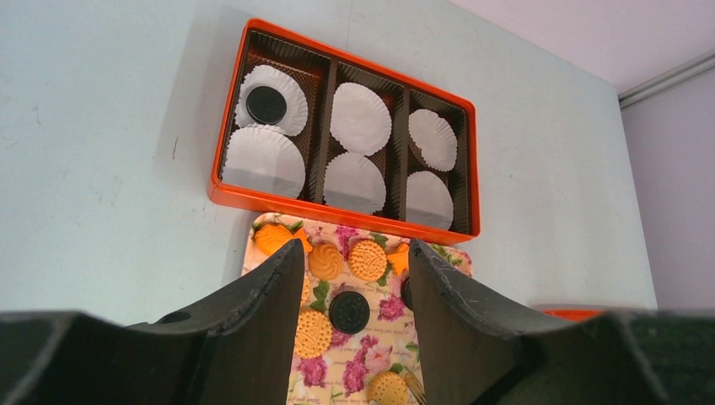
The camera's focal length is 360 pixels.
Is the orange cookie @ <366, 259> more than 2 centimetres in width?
Yes.
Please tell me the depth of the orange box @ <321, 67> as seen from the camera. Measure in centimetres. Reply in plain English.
Relative to the camera, the orange box @ <321, 67> sits at a depth of 44.7 centimetres.
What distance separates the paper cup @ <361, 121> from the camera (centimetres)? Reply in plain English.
The paper cup @ <361, 121> sits 46.7 centimetres from the camera.
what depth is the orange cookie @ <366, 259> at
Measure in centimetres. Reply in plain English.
The orange cookie @ <366, 259> is at a depth of 42.3 centimetres.
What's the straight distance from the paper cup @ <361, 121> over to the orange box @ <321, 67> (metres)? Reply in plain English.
The straight-line distance between the paper cup @ <361, 121> and the orange box @ <321, 67> is 0.083 metres.
